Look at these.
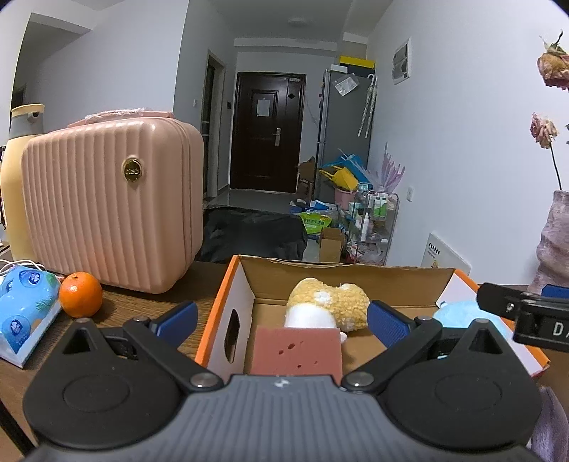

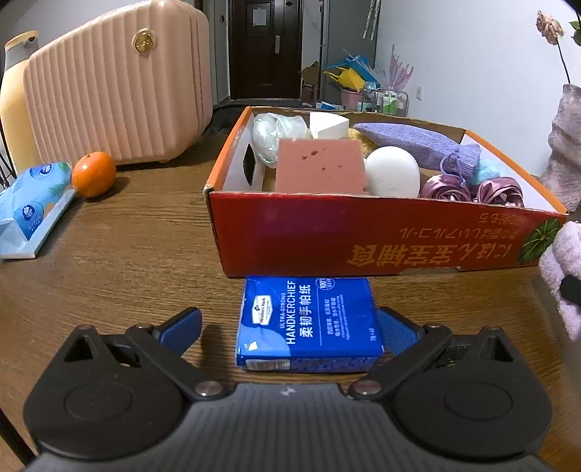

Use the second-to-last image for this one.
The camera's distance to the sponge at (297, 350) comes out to 0.6 feet.
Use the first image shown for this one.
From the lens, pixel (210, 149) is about 12.1 feet away.
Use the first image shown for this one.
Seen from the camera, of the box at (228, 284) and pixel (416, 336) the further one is the box at (228, 284).
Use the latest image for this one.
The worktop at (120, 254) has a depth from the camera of 0.7 feet.
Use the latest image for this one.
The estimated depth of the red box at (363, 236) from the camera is 0.5 feet.
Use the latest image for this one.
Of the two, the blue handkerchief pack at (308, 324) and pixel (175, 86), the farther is pixel (175, 86).
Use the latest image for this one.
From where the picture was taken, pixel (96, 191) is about 0.9 feet away.
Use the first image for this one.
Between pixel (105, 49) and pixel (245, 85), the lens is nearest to pixel (105, 49).
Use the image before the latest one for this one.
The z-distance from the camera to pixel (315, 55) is 12.1 feet.
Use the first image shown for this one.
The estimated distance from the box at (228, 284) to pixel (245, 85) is 15.2 feet.
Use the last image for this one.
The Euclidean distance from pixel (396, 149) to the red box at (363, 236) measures 0.4 feet.
